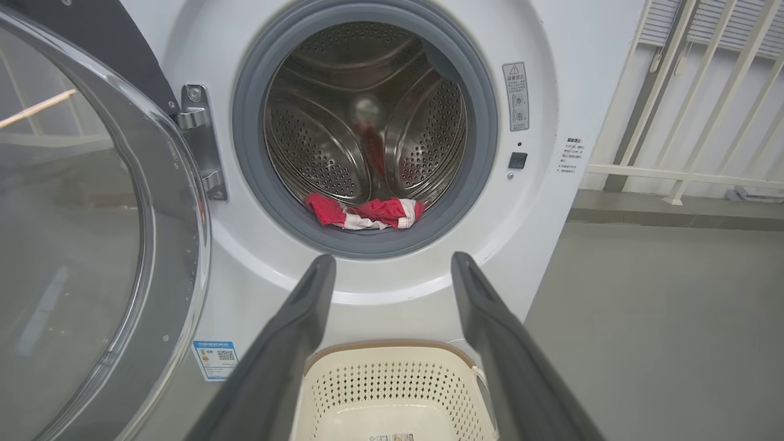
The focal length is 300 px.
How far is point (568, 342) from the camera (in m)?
0.756
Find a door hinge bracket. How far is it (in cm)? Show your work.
Pixel: (199, 140)
Edges: (186, 84), (209, 198)
Apparent size = √((209 - 186)² + (198 - 84)²) = 116 px
Physical size ≈ 13.7 cm
Depth = focal length × physical size / apparent size = 300 × 13.7 / 116 = 35.4 cm
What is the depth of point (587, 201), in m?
1.449
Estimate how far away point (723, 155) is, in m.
1.388
